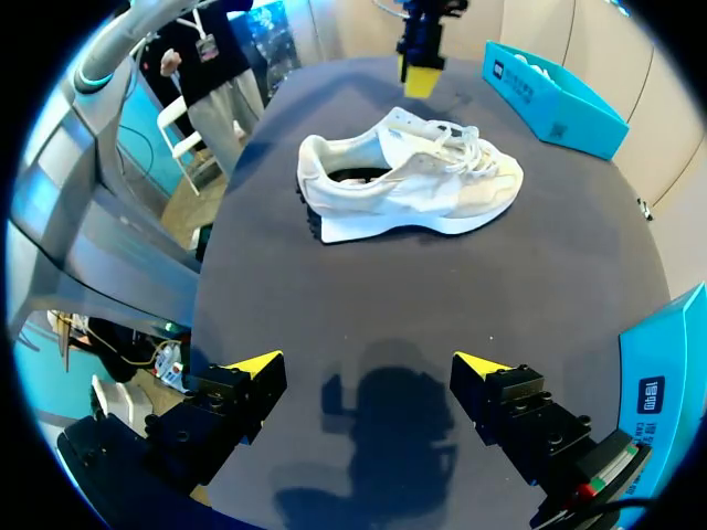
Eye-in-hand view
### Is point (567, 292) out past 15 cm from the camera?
Yes

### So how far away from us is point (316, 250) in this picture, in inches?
Roughly 11 in

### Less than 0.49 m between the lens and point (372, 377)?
Yes

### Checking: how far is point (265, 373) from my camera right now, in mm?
Roughly 81 mm

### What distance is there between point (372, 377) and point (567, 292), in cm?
Roughly 27 cm

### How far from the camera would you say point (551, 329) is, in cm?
Roughly 21 cm

